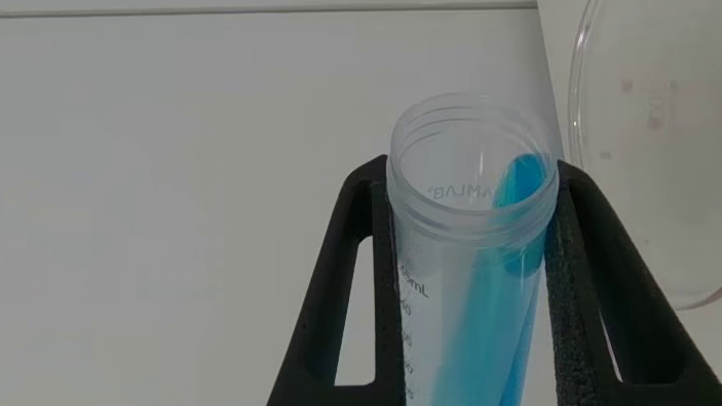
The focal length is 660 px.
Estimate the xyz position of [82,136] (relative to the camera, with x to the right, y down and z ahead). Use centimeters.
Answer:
(-16.2, -3.9, 40.2)

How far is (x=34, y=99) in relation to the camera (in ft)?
1.324

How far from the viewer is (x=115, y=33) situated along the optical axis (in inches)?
16.47

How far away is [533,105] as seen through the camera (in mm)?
446

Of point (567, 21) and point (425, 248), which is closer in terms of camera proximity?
point (425, 248)

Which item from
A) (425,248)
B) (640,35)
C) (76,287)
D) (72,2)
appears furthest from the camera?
(72,2)

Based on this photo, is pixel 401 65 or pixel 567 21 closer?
pixel 567 21

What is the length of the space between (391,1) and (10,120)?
9.64 inches

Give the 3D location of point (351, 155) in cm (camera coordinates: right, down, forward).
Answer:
(-0.5, -3.0, 41.9)

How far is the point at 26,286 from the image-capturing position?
38.0cm

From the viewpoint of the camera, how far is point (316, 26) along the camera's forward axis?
437 mm

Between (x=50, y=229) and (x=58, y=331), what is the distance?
58 millimetres

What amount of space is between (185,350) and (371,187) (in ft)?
0.945

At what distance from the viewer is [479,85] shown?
1.456 ft

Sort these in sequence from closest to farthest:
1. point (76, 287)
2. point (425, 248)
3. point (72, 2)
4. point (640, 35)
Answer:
point (425, 248)
point (640, 35)
point (76, 287)
point (72, 2)

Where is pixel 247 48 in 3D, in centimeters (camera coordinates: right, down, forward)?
(-7.1, -9.8, 42.7)

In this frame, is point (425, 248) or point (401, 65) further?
point (401, 65)

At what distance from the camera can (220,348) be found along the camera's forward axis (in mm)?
384

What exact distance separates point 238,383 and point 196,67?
194 millimetres

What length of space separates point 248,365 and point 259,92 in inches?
6.55

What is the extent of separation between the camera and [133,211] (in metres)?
0.395

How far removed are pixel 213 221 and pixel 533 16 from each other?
261 mm

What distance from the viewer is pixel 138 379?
0.374 meters
